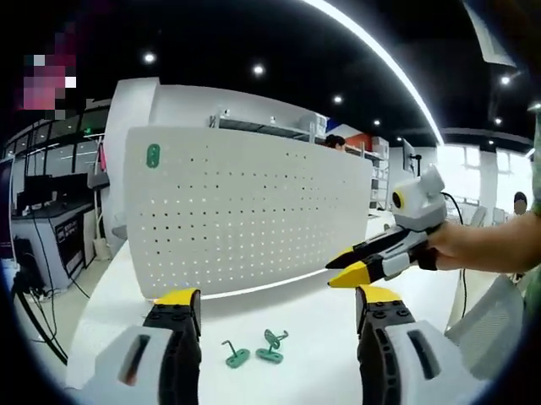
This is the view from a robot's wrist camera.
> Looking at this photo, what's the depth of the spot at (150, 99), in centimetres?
~168.8 centimetres
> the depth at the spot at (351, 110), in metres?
~3.342 metres
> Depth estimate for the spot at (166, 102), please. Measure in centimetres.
~202.6 centimetres
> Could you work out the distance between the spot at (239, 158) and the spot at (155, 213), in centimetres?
~20.0 centimetres
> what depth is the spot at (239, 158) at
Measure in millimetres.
~345 millimetres
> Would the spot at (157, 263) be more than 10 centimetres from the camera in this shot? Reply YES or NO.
YES
